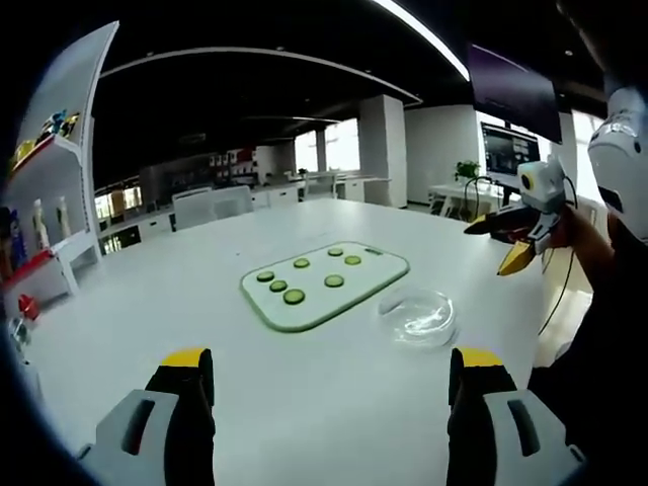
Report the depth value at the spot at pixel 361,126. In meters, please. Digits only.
4.30
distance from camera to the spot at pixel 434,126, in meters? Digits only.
4.02
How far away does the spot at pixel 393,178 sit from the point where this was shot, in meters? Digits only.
4.27
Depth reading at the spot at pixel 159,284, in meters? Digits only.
0.37
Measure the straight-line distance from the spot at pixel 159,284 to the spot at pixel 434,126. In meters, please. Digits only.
5.47
